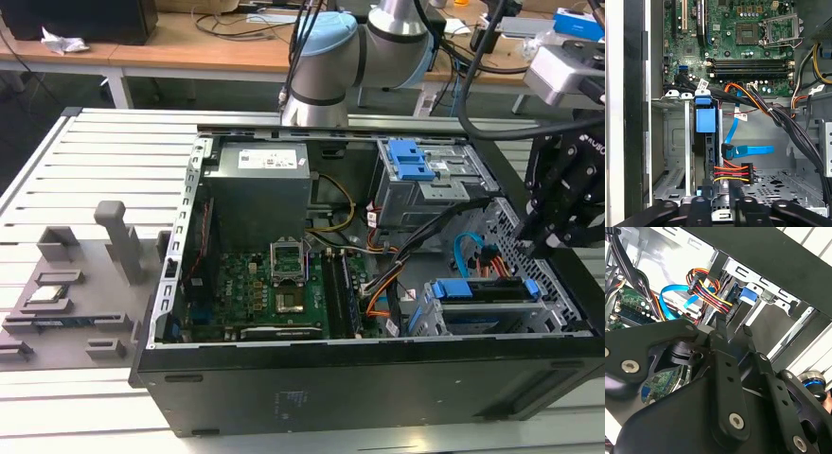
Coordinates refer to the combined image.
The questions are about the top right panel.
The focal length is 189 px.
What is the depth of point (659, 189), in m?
0.244
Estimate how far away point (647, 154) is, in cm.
19.9
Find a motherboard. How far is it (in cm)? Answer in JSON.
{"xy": [748, 28], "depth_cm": 35.5}
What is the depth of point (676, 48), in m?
0.354
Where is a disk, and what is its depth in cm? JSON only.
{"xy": [704, 120], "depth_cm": 21.0}
